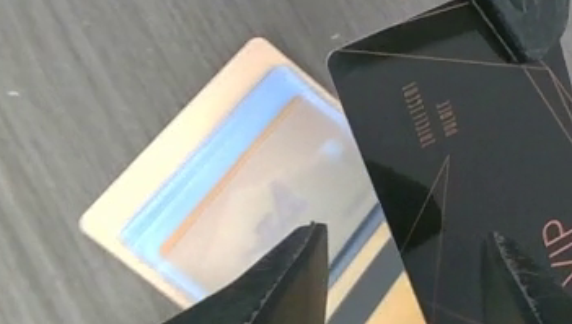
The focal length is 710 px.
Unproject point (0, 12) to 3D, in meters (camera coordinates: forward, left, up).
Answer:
(0.296, 0.108, 0.058)

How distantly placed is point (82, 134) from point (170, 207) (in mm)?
45

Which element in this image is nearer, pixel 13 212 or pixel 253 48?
pixel 13 212

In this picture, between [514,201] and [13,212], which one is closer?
[514,201]

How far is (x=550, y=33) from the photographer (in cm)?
14.6

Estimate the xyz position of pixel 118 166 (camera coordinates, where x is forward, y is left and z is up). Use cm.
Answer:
(28.7, 6.3, -0.2)

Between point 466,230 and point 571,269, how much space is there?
0.031m

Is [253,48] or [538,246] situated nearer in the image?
[538,246]

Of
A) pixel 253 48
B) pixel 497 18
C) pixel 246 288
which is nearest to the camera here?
pixel 246 288

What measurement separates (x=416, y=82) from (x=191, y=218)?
14.7 cm

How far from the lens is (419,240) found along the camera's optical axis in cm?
15.8

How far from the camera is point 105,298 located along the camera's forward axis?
27.4 cm

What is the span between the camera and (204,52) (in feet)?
0.999

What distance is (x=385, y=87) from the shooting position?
14.9 centimetres

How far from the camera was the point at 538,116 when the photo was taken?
0.510 feet

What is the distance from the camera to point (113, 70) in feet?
0.973

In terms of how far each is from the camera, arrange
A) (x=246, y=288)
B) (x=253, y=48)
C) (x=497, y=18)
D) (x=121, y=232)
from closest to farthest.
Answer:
(x=246, y=288) < (x=497, y=18) < (x=121, y=232) < (x=253, y=48)

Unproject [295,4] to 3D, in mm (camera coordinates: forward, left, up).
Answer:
(317, -5, 70)

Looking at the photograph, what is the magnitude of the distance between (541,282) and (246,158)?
0.190 m

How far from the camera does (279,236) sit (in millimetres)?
279

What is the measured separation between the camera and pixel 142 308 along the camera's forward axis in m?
0.275

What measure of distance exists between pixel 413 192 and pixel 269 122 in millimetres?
142

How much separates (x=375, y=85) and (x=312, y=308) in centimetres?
4.8
